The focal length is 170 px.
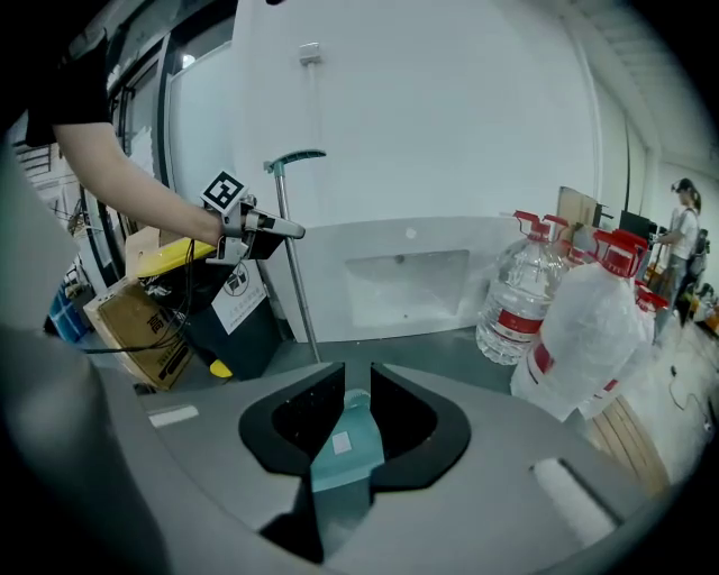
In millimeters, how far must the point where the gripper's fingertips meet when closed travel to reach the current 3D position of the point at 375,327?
618

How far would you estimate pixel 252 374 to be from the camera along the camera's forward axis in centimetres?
54.4

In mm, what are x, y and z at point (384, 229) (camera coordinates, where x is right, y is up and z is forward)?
(80, 160, 494)

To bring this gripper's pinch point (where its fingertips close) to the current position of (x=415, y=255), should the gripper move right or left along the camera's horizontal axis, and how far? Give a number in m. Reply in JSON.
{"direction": "right", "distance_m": 0.207}

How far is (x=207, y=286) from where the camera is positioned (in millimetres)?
365

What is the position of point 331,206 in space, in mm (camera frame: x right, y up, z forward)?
(-107, 312, 651)

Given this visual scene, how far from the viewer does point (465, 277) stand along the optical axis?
58.3cm

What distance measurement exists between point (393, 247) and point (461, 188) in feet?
1.471

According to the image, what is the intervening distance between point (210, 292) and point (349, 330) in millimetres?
527

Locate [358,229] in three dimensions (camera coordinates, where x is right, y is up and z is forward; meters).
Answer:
(0.002, 0.160, 0.495)

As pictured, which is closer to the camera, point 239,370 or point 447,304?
point 239,370

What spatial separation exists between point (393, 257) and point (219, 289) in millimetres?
563

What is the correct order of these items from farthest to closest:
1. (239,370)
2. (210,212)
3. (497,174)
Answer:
1. (497,174)
2. (239,370)
3. (210,212)

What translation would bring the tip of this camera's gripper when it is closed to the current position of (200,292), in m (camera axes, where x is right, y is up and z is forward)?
(-0.405, 0.027, 0.241)

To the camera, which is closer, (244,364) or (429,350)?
(244,364)

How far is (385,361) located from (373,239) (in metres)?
0.461

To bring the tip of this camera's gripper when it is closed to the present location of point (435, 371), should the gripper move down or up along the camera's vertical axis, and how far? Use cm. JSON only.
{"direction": "down", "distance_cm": 27.4}

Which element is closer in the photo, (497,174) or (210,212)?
(210,212)

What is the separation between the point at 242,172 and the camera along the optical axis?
1.838 feet

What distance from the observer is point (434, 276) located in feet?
2.005

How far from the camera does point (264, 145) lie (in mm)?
520

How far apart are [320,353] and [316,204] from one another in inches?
24.59

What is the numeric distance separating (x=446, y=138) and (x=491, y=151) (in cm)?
23.1

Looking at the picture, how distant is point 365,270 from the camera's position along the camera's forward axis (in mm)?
611

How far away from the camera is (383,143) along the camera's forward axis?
21.10 inches

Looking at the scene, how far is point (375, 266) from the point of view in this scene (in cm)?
60.6

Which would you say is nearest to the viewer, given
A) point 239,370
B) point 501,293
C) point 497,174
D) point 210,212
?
point 210,212
